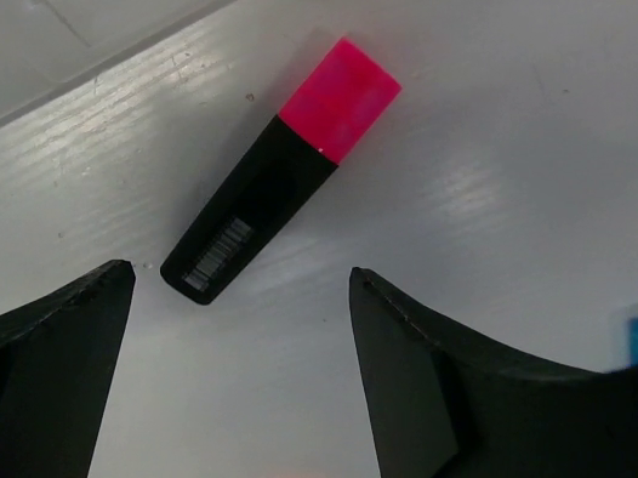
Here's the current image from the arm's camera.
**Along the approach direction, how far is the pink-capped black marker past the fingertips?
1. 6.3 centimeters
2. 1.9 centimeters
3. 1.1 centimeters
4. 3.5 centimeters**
4

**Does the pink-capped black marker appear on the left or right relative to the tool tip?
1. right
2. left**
1

